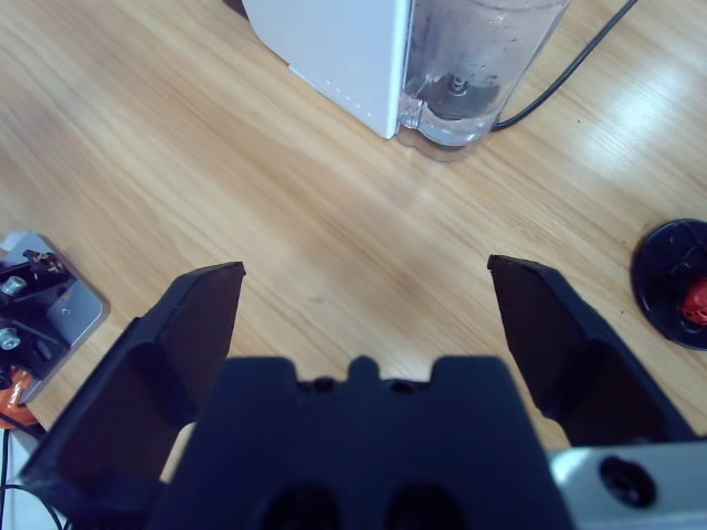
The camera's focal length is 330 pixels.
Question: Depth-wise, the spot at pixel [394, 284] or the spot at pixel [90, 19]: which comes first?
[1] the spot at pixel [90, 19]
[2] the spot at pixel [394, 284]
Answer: 2

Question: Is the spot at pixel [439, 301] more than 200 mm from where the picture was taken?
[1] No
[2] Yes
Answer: 2

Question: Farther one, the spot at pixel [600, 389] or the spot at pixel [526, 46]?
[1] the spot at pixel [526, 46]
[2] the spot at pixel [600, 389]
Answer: 1

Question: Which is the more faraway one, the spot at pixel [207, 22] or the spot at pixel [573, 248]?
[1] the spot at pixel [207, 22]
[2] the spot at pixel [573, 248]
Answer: 1

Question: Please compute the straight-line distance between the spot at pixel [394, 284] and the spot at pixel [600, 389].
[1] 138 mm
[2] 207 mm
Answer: 2

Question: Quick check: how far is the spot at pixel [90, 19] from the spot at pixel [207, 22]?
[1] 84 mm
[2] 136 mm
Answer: 2

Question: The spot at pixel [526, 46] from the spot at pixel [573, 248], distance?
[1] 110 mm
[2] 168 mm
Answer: 2

